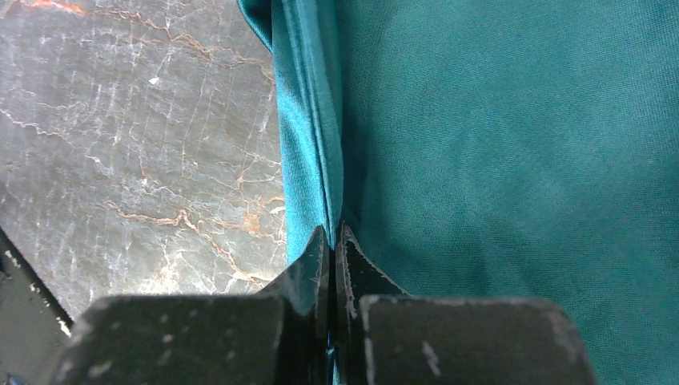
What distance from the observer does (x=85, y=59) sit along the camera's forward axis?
0.722 feet

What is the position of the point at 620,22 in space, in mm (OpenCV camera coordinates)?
(100, -60, 121)

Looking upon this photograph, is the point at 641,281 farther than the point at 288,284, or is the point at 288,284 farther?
the point at 641,281

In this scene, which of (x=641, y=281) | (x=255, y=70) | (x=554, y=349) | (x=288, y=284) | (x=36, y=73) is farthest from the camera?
(x=36, y=73)

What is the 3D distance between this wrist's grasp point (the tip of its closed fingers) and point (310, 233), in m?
0.011

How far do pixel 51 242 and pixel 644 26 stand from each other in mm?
332

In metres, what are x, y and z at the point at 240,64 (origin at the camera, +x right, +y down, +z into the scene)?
(-0.050, -0.067, 0.178)

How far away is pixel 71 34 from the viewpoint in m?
0.225

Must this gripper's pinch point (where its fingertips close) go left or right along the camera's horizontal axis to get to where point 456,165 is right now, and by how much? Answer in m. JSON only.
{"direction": "right", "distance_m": 0.049}

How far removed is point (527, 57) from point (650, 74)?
0.129 ft

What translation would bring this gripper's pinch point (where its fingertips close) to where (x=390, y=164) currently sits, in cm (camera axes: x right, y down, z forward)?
(2.4, -2.9, -0.2)

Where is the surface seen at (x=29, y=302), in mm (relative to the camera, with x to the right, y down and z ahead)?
(-212, 75, 236)

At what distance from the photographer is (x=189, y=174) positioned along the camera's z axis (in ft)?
0.622

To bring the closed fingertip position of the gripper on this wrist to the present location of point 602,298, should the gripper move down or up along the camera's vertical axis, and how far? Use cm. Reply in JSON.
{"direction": "down", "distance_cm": 2.0}

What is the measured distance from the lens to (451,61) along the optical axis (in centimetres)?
14.0

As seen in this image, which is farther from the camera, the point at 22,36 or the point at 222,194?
the point at 22,36

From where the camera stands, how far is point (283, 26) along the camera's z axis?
0.511 ft

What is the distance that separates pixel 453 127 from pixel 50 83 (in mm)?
263

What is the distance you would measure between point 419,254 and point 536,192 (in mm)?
50

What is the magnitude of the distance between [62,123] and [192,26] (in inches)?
4.69

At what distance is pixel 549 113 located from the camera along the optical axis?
0.127 m

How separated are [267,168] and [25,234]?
0.201 meters

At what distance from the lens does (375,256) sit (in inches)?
5.91

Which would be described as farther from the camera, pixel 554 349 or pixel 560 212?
pixel 560 212

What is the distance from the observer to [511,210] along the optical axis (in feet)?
0.431

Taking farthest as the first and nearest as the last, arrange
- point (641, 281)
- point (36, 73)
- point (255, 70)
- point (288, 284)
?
point (36, 73), point (255, 70), point (641, 281), point (288, 284)

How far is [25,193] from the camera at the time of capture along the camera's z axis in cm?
24.1
